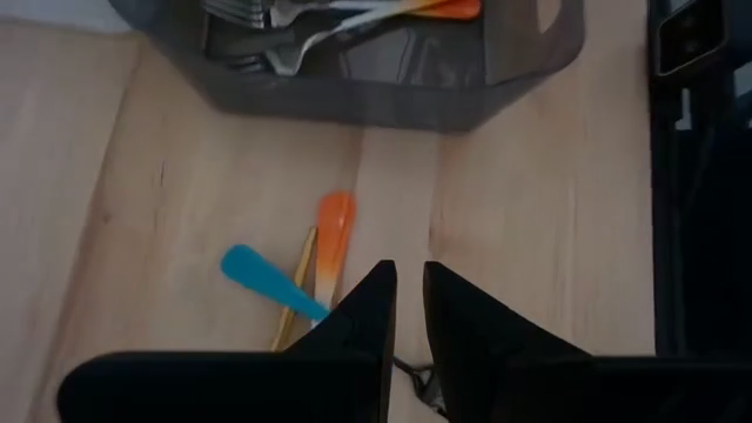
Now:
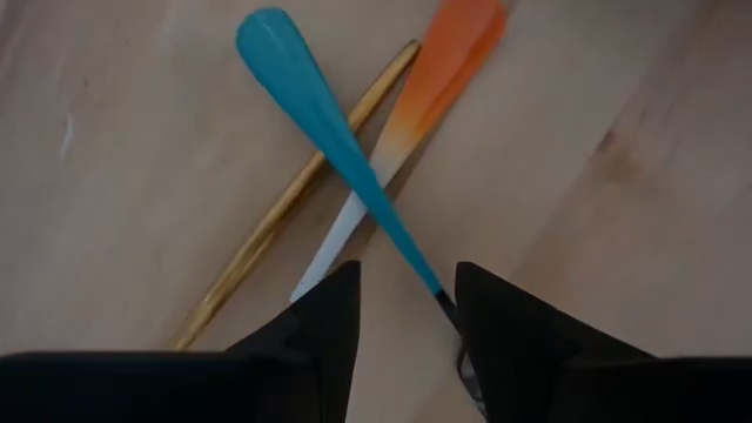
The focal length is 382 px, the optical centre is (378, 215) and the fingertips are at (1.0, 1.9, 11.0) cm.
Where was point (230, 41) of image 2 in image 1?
[210, 265]
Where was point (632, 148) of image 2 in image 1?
[444, 231]
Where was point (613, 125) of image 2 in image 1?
[430, 225]
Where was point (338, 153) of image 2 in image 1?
[298, 302]
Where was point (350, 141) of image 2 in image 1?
[302, 293]
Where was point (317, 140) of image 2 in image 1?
[283, 301]
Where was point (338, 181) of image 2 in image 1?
[302, 317]
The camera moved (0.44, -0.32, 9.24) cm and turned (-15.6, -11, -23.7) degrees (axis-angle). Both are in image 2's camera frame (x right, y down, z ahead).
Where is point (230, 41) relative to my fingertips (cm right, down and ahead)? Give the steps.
Same point in image 1: (210, 265)
Lens distortion: small
Without the rotation = (210, 265) rotated by (15.6, 11, 23.7) degrees = (303, 108)
Disparity in x = 303 - 230 = 73 px
Pixels from centre = 303 - 378 = -75 px
Depth = (focal length × move right - pixels from centre × move ahead) / disparity = (382 × 0.44 - (-75) × 9.24) / 73 = (168.08 - (-693)) / 73 = 861.08 / 73 = 11.8 cm
Right of the camera = (x - centre x) × depth / focal length = (230 - 378) × 11.8 / 382 = -4.6 cm
Down from the camera = (y - centre y) × depth / focal length = (41 - 215) × 11.8 / 382 = -5.4 cm
Offset = (right, down, depth) - fingertips = (-4.6, -5.4, 11.8) - (1.0, 1.9, 11.0) = (-5.6, -7.3, 0.8) cm
Between the fingers? no
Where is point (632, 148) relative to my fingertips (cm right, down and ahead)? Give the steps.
Same point in image 1: (444, 231)
Lens distortion: small
Without the rotation = (444, 231) rotated by (15.6, 11, 23.7) degrees = (532, 170)
Disparity in x = 532 - 632 = -100 px
Pixels from centre = 532 - 378 = 154 px
Depth = (focal length × move right - pixels from centre × move ahead) / disparity = (382 × 0.44 - 154 × 9.24) / (-100) = (168.08 - 1422.96) / (-100) = -1254.88 / (-100) = 12.5 cm
Right of the camera = (x - centre x) × depth / focal length = (632 - 378) × 12.5 / 382 = 8.3 cm
Down from the camera = (y - centre y) × depth / focal length = (148 - 215) × 12.5 / 382 = -2.2 cm
Offset = (right, down, depth) - fingertips = (8.3, -2.2, 12.5) - (1.0, 1.9, 11.0) = (7.3, -4.1, 1.5) cm
Between the fingers? no
